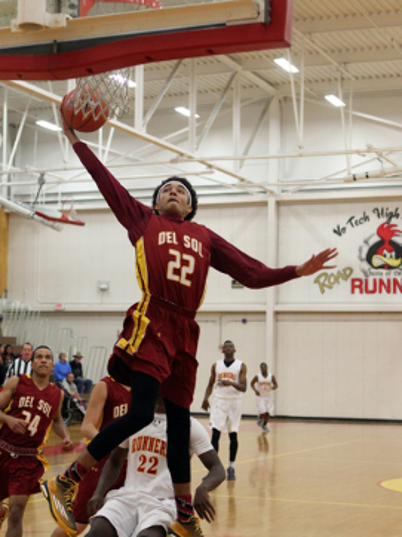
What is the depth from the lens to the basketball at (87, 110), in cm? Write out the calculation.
Opposite edges: (60, 110), (109, 110)
Physical size parallel to the image plane ≈ 26.9 cm
Size in pixels = 109 - 60 = 49 px
Focal length ≈ 830 px
Distance from the camera = focal length * physical size / size in pixels = 830 * 26.9 / 49 = 455.7 cm
